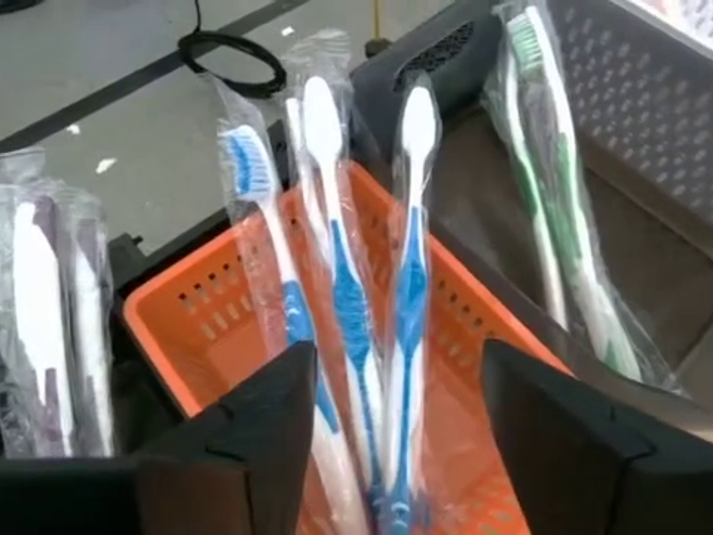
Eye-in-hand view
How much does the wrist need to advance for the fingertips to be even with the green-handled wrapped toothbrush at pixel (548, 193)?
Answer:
12.6 cm
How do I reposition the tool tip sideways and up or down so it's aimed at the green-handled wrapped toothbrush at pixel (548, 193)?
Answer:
8.1 cm right, then 1.3 cm up
